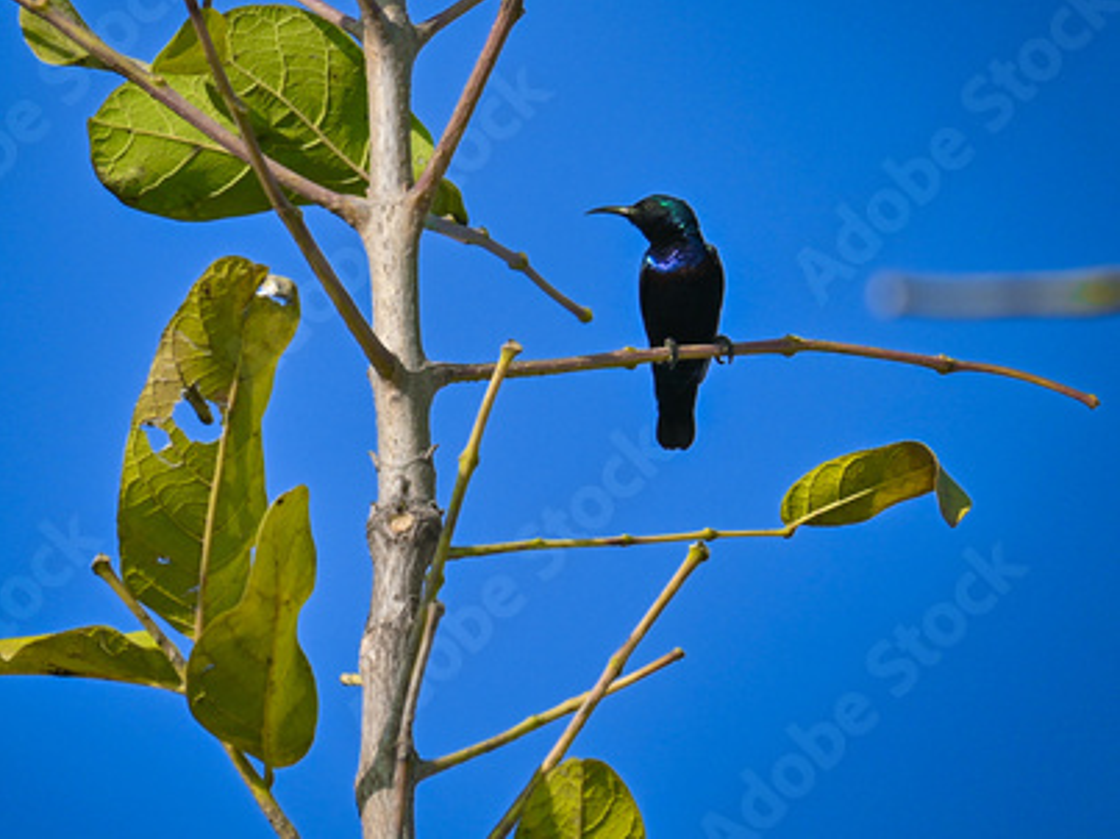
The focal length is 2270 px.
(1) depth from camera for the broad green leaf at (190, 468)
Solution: Around 87.2 centimetres.
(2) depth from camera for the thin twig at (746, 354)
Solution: Around 89.5 centimetres.
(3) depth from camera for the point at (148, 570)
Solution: Around 86.8 centimetres.
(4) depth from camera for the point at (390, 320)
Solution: Around 87.1 centimetres.
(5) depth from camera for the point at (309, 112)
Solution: Around 95.9 centimetres.
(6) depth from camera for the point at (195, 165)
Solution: Around 96.3 centimetres.
